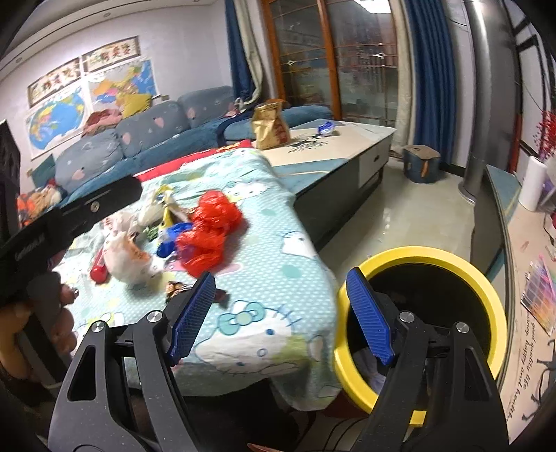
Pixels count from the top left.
the spot at pixel (453, 283) camera depth: 0.25m
farther of the spot at pixel (264, 81) and the spot at pixel (218, 313): The spot at pixel (264, 81)
the spot at pixel (137, 146) range from camera: 2.07m
the spot at pixel (137, 158) camera distance: 1.81m
point-to-point distance the spot at pixel (264, 81)–the spot at pixel (137, 146): 1.81m
